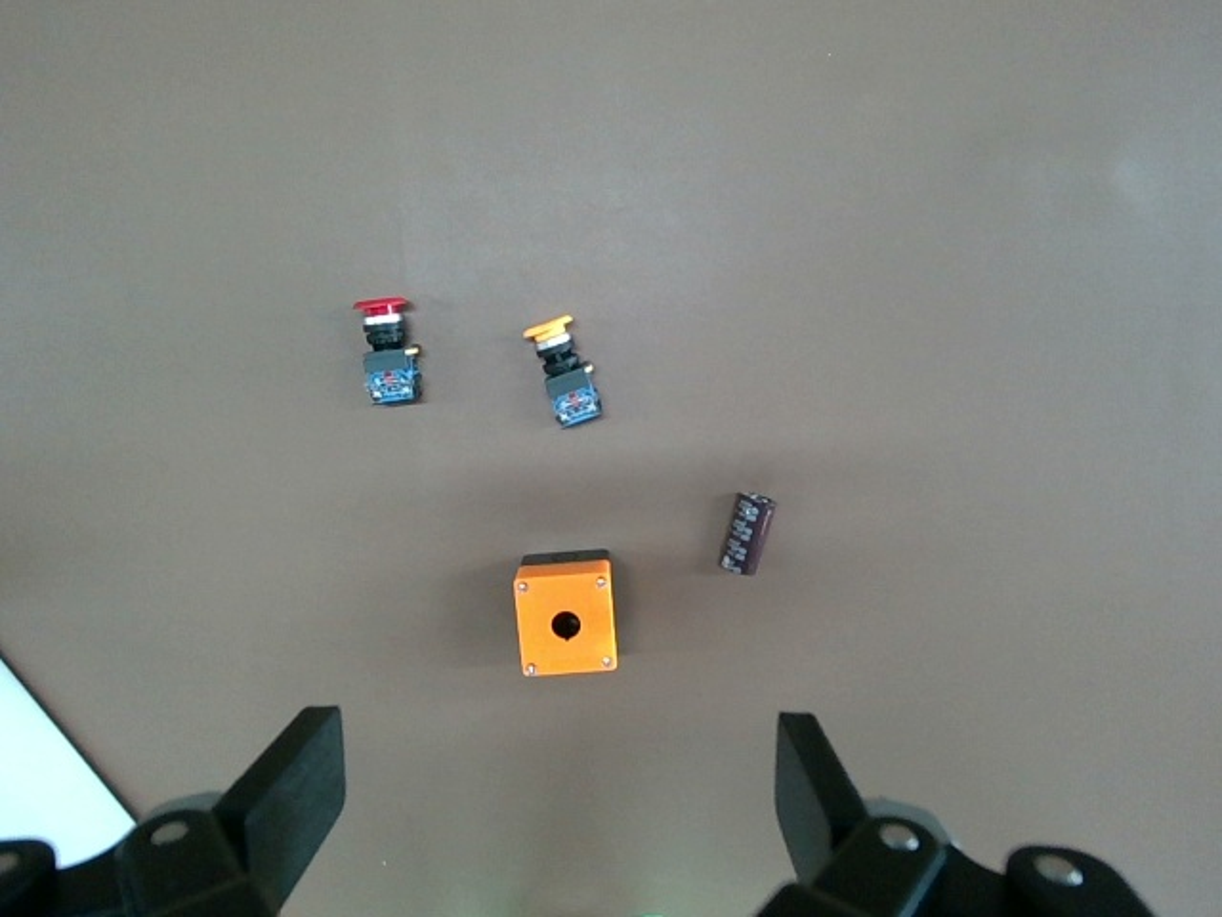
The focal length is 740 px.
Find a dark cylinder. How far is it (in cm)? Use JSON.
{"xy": [745, 533], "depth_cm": 58.4}
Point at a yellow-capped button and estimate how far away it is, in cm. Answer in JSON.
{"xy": [564, 373], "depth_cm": 56.0}
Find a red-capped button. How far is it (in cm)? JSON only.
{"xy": [386, 352], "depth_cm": 55.1}
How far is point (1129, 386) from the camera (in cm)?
59.5
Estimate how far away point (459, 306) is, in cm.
57.2
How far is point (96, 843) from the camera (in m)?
0.628
